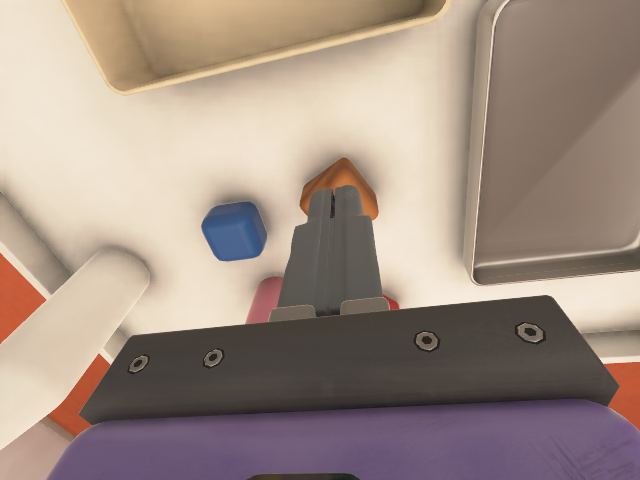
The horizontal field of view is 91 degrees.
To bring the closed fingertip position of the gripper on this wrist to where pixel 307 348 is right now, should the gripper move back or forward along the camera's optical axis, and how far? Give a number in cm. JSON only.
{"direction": "back", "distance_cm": 9.0}

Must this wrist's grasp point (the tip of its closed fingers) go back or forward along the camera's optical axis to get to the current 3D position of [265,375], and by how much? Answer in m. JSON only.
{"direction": "back", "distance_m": 0.093}

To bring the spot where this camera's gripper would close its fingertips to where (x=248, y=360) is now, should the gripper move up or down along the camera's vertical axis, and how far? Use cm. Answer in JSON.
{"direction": "down", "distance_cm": 3.8}

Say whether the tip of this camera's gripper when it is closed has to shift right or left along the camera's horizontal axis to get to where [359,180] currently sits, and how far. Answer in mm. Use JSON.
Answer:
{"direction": "right", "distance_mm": 23}

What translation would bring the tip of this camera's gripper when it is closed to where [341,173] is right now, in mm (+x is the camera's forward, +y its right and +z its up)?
(85, 7, 37)

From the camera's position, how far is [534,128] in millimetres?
239

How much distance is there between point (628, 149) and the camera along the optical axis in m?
0.244

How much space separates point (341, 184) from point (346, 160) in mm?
30

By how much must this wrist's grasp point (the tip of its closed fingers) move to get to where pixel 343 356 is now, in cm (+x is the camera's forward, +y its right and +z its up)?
(-9.3, -0.5, -3.5)

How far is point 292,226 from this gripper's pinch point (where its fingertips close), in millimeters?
163

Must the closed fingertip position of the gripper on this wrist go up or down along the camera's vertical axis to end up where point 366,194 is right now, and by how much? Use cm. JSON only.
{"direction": "up", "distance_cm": 2.3}

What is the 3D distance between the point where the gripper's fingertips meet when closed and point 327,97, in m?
0.131

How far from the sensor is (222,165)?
279mm

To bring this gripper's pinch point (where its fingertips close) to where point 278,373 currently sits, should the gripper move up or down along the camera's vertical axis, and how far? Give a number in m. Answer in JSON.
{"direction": "down", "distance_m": 0.039}

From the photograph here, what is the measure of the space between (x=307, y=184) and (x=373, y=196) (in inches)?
2.28

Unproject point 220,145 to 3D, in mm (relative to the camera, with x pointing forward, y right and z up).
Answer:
(269, -85, 81)

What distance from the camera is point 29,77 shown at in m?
0.247

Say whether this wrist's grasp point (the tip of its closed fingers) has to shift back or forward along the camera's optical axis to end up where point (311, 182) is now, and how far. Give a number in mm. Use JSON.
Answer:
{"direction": "forward", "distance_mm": 117}

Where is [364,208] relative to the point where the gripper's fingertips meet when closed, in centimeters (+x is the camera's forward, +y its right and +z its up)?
(9.7, 2.6, 1.2)

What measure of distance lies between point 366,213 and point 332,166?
0.161 ft
